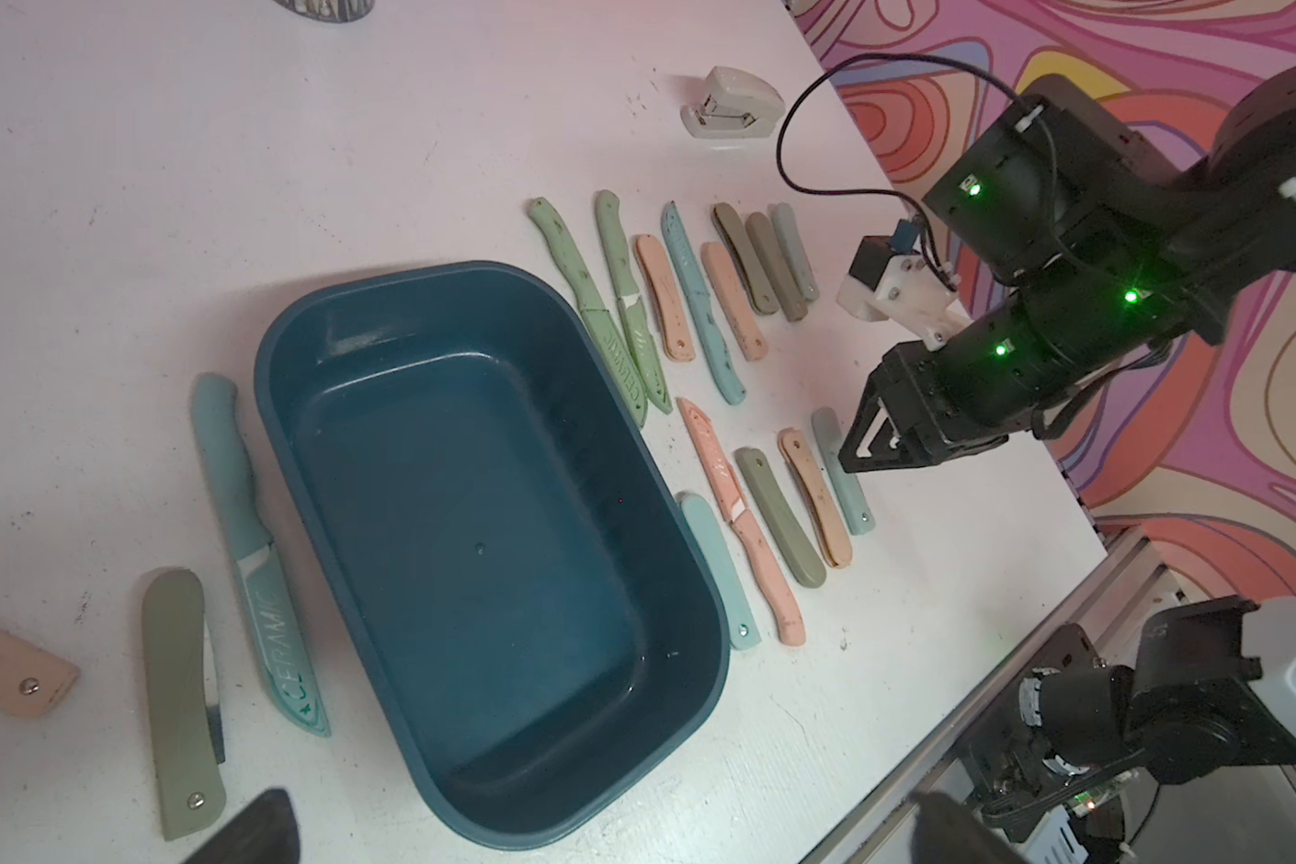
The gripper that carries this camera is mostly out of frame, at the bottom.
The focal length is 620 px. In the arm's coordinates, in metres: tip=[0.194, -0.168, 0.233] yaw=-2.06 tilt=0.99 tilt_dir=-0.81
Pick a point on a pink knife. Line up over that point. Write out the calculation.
Pink knife: pixel (791, 632)
Spot straight below the gripper: (382, 806)
Error right in the picture ≈ 0.235 m
Error up in the picture ≈ 0.091 m
Picture right, in the arm's axes = (cos(yaw), sin(yaw)) = (cos(-2.06), sin(-2.06)) = (-0.470, -0.883)
Picture up, in the arm's axes = (-sin(yaw), cos(yaw)) = (0.883, -0.470)
Move = error right · picture right + error up · picture up = 0.235 · (-0.470, -0.883) + 0.091 · (0.883, -0.470) = (-0.030, -0.250) m
Goal = tip + move = (0.194, -0.168) + (-0.030, -0.250) = (0.164, -0.418) m
Distance to move = √((-0.030)² + (-0.250)²) = 0.252 m
Already lined up (within 0.02 m)? 0.252 ≥ 0.02, so no
